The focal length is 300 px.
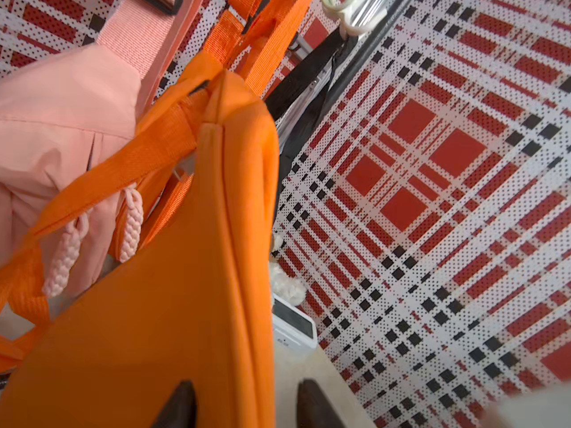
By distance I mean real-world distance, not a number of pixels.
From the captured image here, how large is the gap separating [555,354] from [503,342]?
2.60 inches

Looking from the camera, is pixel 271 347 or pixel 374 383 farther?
pixel 374 383

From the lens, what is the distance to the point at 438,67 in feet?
2.277

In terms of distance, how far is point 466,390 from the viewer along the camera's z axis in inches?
23.89

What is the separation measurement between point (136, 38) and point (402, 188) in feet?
2.011

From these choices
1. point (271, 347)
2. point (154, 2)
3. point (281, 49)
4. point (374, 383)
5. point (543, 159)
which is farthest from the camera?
point (374, 383)

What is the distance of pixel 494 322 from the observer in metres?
0.598

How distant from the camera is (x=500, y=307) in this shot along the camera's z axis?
596 mm

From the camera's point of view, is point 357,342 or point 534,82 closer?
point 534,82

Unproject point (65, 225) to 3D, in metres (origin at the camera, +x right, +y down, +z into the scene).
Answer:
(-0.124, 0.006, 0.153)

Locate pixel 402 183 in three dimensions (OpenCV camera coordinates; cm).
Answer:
(25.0, -6.1, 70.5)

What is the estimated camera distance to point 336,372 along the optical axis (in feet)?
2.181

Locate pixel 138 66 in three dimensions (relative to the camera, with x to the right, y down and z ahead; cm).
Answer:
(-11.2, -10.5, 21.7)

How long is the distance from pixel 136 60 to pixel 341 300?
65.9 cm

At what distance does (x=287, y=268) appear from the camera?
0.834 m

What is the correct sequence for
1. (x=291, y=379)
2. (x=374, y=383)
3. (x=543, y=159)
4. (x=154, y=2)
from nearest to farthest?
(x=154, y=2) < (x=291, y=379) < (x=543, y=159) < (x=374, y=383)

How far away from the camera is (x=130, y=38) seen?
0.212 meters

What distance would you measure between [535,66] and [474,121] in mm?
115

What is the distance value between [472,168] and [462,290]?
22.2 cm

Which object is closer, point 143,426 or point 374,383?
point 143,426

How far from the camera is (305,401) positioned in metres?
0.081

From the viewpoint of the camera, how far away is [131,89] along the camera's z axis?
21.3 cm

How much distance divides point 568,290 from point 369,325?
0.334 meters
